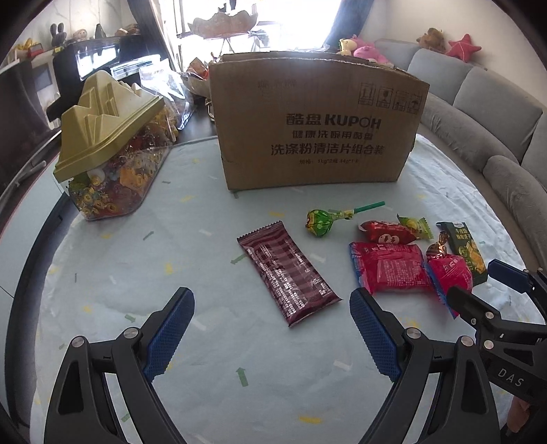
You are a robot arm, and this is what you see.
The z-distance from the camera to the open cardboard box @ (x=316, y=124) is 19.1 cm.
The z-distance from the camera to the maroon bar @ (x=287, y=271) is 16.9 cm.
The z-distance from the camera to the yellow peaked lid @ (x=108, y=145) is 16.6 cm.
The z-distance from the camera to the spot at pixel (x=344, y=261) is 18.1 cm.
The z-distance from the camera to the spot at pixel (x=234, y=226) is 21.2 cm.
The z-distance from the camera to the spot at pixel (x=424, y=138) is 37.2 cm.
